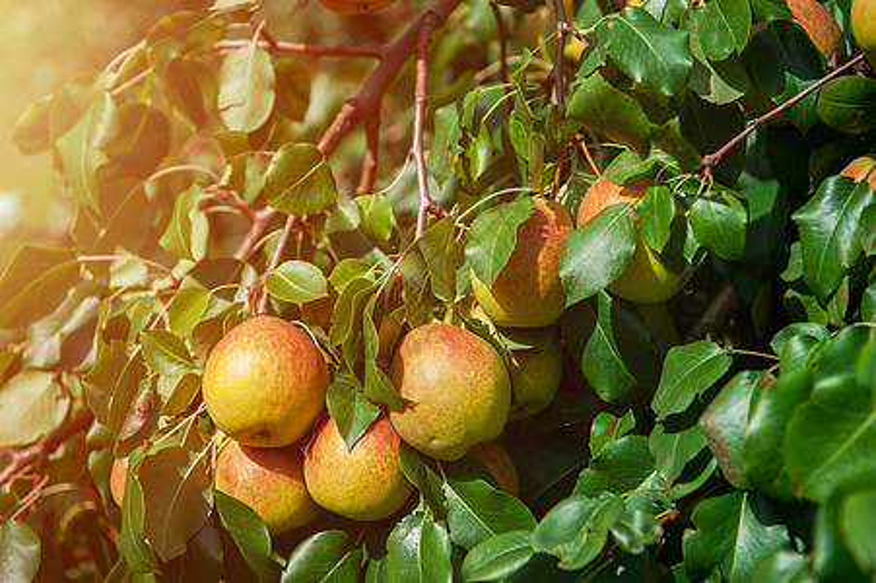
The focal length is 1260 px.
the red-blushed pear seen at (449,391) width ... 6.6 centimeters.
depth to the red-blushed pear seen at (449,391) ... 68.0 centimeters.
